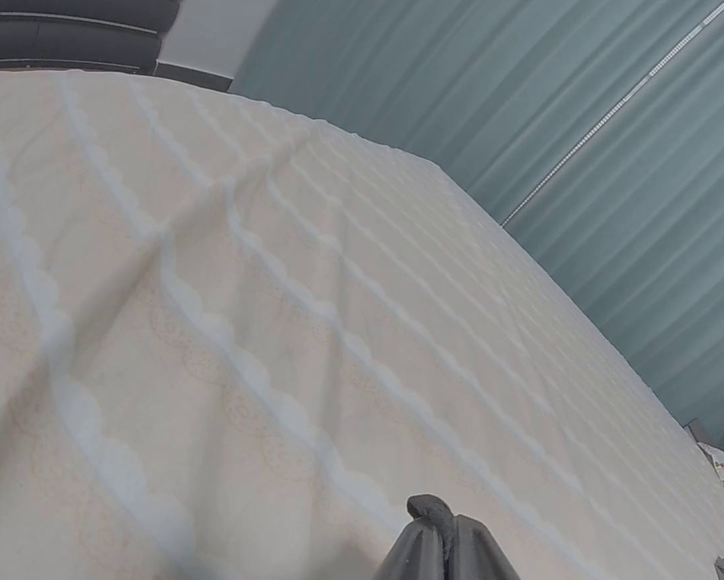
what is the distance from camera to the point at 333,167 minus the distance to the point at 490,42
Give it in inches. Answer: -29.8
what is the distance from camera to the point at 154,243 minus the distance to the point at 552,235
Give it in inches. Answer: -42.4
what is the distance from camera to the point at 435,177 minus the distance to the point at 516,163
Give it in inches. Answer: -14.3
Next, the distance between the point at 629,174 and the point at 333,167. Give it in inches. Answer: 49.0
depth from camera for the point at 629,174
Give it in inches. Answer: 42.2
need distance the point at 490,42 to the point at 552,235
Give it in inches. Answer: 34.0
